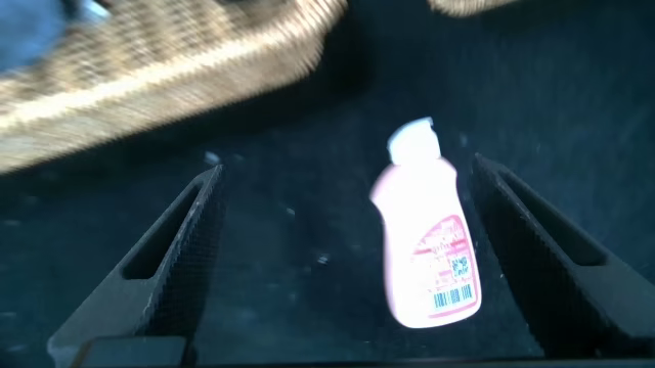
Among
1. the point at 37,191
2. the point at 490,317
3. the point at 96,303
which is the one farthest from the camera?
the point at 490,317

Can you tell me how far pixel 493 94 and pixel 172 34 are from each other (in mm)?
203

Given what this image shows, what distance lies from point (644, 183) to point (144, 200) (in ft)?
1.082

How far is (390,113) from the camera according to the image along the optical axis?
0.210 metres

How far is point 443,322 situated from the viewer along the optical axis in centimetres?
18.6

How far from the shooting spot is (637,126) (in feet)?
0.741

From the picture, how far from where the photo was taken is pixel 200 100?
0.173 metres

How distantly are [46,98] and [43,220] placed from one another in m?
0.099

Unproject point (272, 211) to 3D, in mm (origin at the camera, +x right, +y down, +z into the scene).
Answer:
(-30, 17, 202)

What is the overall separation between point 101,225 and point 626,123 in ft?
1.134

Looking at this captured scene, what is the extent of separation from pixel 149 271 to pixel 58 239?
143 mm

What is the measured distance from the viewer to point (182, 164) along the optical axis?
0.643 ft

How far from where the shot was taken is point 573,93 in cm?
22.3

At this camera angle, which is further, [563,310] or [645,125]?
[645,125]

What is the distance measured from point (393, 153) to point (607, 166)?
6.24 inches

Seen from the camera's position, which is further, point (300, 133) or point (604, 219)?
point (604, 219)

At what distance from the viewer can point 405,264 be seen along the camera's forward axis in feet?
0.614

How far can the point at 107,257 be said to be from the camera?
0.190 metres

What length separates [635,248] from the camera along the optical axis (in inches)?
8.97

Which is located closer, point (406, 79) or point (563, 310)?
point (563, 310)

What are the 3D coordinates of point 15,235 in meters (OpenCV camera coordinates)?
(-0.172, 0.030, 0.184)

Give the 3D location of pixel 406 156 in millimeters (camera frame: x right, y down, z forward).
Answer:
(49, -15, 189)

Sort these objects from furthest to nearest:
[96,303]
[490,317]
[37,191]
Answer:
1. [490,317]
2. [37,191]
3. [96,303]
